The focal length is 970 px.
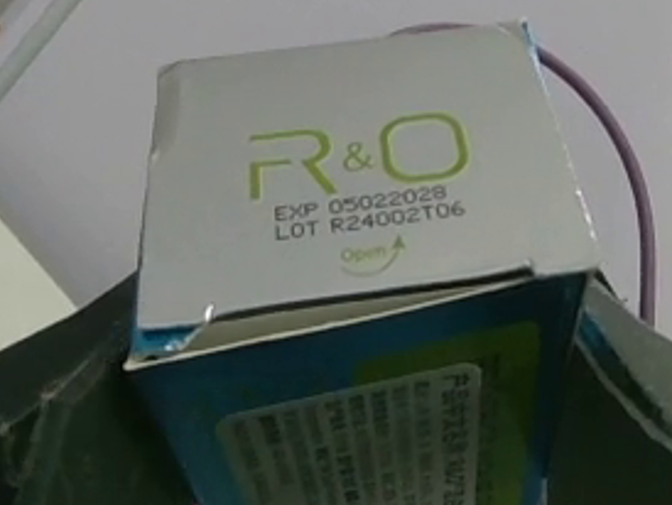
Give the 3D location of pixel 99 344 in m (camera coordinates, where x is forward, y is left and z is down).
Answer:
(0.102, 0.024, 0.009)

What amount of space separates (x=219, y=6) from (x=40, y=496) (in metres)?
0.834

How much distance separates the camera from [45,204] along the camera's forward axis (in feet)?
3.070

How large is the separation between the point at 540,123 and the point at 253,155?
0.035 metres

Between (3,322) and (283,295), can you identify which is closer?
(283,295)

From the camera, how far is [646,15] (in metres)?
0.790

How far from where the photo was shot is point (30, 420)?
3.22 inches

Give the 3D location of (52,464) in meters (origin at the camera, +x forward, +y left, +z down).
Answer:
(0.082, 0.023, 0.017)

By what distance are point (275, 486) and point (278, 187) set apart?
0.133ft

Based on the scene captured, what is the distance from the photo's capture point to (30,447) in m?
0.079

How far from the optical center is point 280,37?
86.0cm

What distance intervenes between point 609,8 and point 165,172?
0.750m

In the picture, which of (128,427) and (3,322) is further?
(3,322)

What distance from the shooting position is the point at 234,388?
10.9 centimetres

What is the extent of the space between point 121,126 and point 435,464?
2.685ft

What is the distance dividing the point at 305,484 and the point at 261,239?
0.038 metres

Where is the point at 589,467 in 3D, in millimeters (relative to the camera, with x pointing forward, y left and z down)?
(107, -28, 24)

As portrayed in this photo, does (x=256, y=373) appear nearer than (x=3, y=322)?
Yes

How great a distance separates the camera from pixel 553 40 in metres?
0.808

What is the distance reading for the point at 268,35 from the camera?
863 millimetres

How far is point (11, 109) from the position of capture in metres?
0.939
